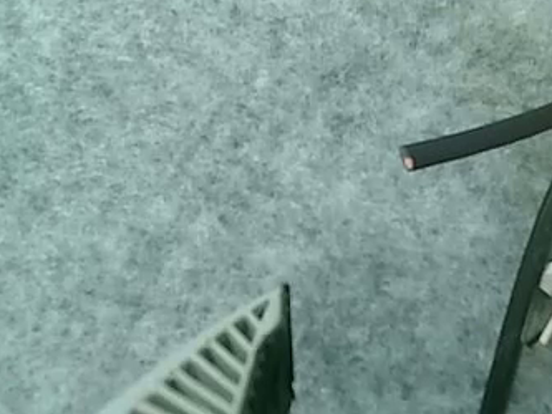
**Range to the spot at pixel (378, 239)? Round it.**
It's roughly 0.15 metres from the lens.

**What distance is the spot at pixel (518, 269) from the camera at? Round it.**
Approximately 0.15 metres.

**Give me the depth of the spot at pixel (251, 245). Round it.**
0.15 metres.

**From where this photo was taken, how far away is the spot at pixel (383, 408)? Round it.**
The camera is 0.15 metres from the spot at pixel (383, 408).

